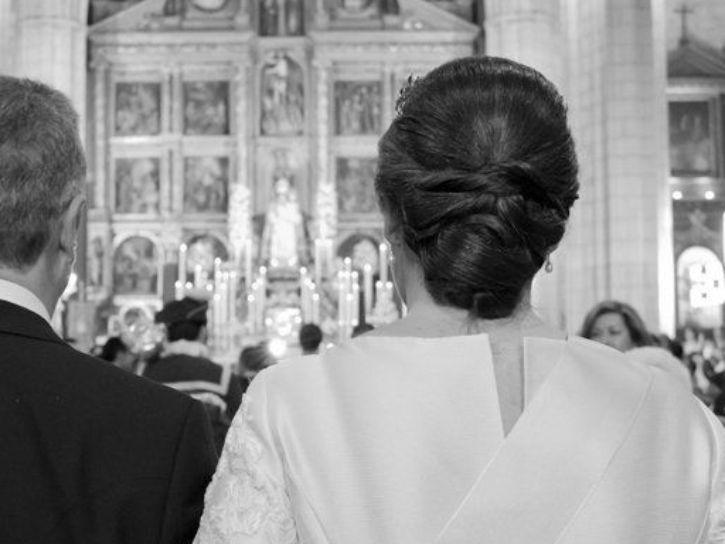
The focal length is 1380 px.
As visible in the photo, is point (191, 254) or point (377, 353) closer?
point (377, 353)

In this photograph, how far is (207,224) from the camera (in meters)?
29.7

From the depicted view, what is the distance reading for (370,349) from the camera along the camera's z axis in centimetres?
178

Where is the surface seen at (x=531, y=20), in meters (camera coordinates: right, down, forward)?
(3.50, -5.21, 28.75)

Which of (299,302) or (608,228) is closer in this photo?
(608,228)

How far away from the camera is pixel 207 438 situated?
2.03 meters

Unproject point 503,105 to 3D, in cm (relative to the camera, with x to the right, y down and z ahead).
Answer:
(18, -22, 180)

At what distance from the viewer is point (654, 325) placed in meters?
15.4

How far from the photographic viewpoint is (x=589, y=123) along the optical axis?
54.3 ft

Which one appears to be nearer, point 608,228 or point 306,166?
point 608,228

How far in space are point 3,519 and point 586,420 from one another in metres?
0.82

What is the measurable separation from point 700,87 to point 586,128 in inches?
448

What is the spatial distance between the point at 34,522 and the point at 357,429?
51 cm

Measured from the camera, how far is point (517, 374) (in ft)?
5.91

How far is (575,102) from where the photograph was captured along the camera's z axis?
17.8 m

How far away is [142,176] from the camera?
98.2ft

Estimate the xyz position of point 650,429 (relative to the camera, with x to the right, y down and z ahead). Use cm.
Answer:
(37, 20, 180)

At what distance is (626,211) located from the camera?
1588 centimetres

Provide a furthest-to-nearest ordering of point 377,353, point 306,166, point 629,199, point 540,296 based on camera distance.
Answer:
point 306,166 > point 540,296 > point 629,199 > point 377,353

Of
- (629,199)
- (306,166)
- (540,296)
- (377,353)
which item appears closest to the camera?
(377,353)

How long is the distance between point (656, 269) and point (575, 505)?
570 inches

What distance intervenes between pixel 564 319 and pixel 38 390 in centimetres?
1922

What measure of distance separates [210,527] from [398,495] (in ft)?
0.80
